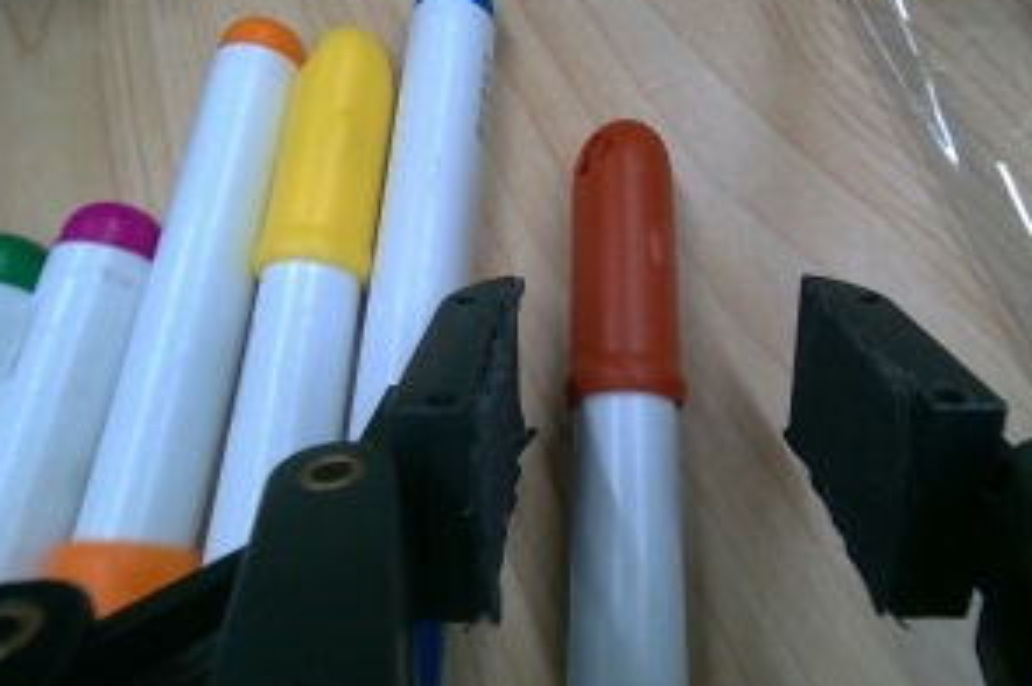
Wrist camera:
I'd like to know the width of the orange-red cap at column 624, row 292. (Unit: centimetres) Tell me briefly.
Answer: Somewhere near 1.4 cm.
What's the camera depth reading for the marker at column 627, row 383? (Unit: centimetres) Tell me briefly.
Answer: 10.3 cm or so.
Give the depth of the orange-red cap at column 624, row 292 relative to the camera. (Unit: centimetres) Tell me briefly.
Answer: 10.9 cm.
